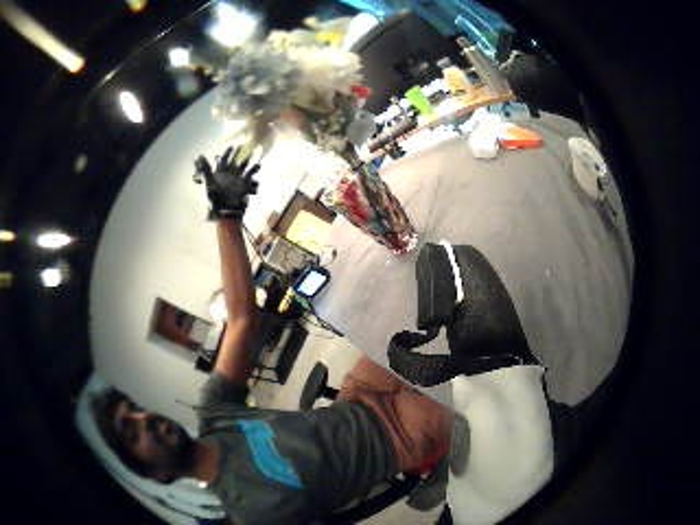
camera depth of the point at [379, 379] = 48 centimetres
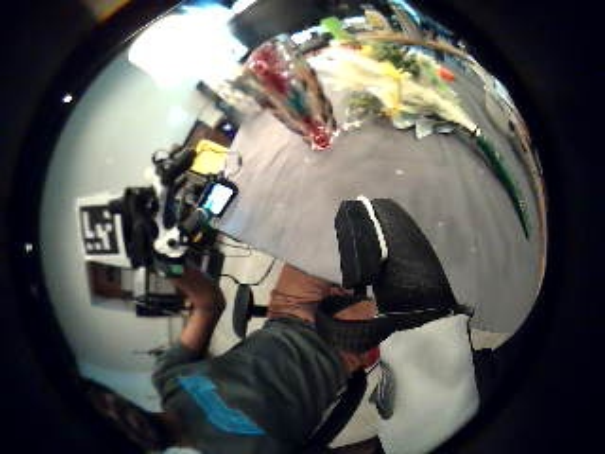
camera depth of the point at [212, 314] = 40 centimetres
